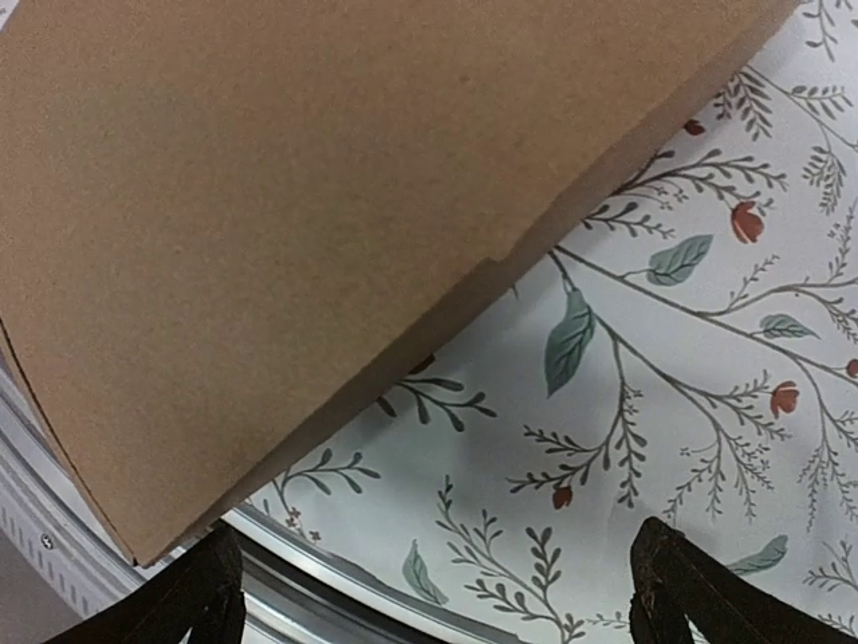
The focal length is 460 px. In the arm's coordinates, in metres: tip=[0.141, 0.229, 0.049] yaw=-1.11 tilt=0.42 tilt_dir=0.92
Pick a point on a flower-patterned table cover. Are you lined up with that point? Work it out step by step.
Flower-patterned table cover: at (665, 372)
Spot straight below the gripper: (461, 484)
Gap right in the picture ~ 0.060 m
Gap up in the picture ~ 0.034 m
Picture right, in the arm's axes = (cos(yaw), sin(yaw)) = (cos(-1.11), sin(-1.11)) = (0.445, -0.896)
Picture up, in the arm's axes = (-sin(yaw), cos(yaw)) = (0.896, 0.445)
Move = gap right * picture right + gap up * picture up = 0.060 * (0.445, -0.896) + 0.034 * (0.896, 0.445) = (0.057, -0.039) m
Target = tip + move = (0.141, 0.229) + (0.057, -0.039) = (0.198, 0.190) m
Length of the move = sqrt(0.057**2 + (-0.039)**2) = 0.069 m
Lined up (within 0.02 m)? 0.069 >= 0.02, so no
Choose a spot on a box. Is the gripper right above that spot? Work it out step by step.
Box: at (263, 197)
Spot straight below the gripper: (461, 484)
Gap right in the picture ~ -0.027 m
Gap up in the picture ~ 0.076 m
Picture right, in the arm's axes = (cos(yaw), sin(yaw)) = (cos(-1.11), sin(-1.11)) = (0.445, -0.896)
Picture up, in the arm's axes = (-sin(yaw), cos(yaw)) = (0.896, 0.445)
Move = gap right * picture right + gap up * picture up = -0.027 * (0.445, -0.896) + 0.076 * (0.896, 0.445) = (0.056, 0.058) m
Target = tip + move = (0.141, 0.229) + (0.056, 0.058) = (0.197, 0.287) m
Length of the move = sqrt(0.056**2 + 0.058**2) = 0.081 m
Lined up (within 0.02 m)? 0.081 >= 0.02, so no
